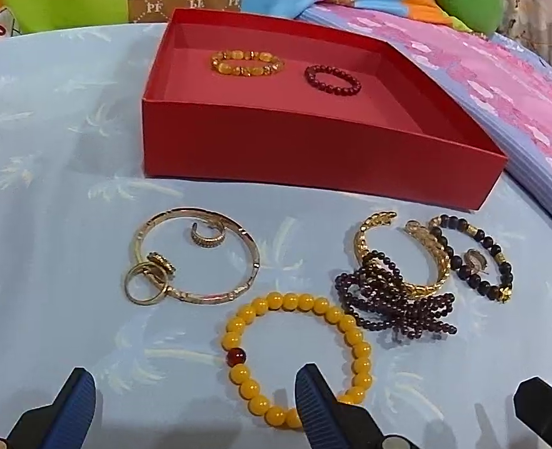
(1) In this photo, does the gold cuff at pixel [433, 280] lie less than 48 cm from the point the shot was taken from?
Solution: yep
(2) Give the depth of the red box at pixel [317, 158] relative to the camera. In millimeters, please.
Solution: around 217 mm
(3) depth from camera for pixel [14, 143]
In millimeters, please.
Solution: around 220 mm
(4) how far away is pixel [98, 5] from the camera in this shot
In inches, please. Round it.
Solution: around 14 in
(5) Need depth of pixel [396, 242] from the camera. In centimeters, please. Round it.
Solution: around 22 cm
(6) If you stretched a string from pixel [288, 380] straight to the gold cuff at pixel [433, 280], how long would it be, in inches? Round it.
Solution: around 4 in
